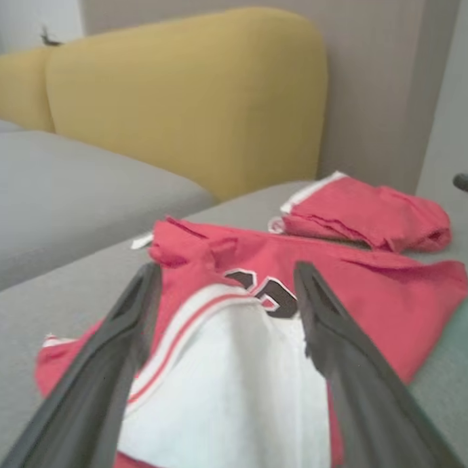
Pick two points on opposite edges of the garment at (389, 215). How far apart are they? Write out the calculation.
True size: about 18.9 cm
Opposite edges: (289, 199), (449, 226)
Size in the image = sqrt((449 - 289)^2 + (226 - 199)^2) = 162 px
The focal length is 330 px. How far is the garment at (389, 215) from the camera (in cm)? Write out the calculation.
Distance = focal length * true size / size in the image = 330 * 18.9 / 162 = 38.5 cm
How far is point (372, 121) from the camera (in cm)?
79.3
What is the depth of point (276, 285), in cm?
27.4
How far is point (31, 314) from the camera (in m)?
0.281
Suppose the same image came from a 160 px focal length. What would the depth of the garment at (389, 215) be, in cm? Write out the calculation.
Distance = focal length * true size / size in the image = 160 * 18.9 / 162 = 18.7 cm
